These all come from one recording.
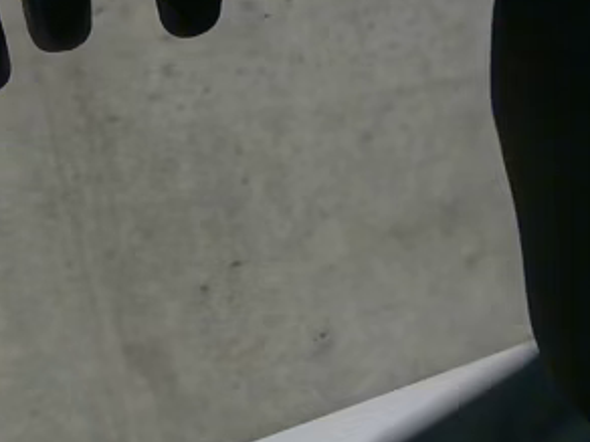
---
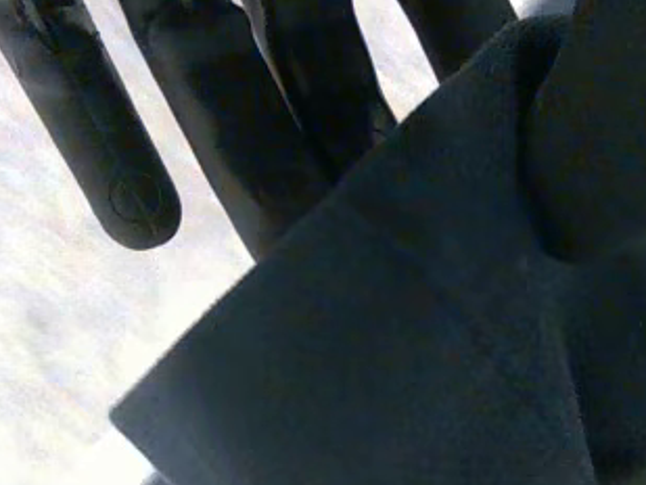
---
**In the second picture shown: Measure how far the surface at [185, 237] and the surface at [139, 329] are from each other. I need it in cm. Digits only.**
7.7

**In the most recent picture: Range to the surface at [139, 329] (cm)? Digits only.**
62.4

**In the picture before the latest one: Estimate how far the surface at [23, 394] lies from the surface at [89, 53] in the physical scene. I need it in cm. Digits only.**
29.8

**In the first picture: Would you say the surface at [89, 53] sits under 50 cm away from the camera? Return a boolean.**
false

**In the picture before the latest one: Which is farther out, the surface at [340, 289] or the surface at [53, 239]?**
surface at [340, 289]

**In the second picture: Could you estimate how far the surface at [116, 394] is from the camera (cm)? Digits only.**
62.0

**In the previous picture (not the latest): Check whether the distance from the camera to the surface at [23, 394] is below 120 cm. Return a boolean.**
true

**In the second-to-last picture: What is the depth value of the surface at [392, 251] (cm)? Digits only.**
83.7

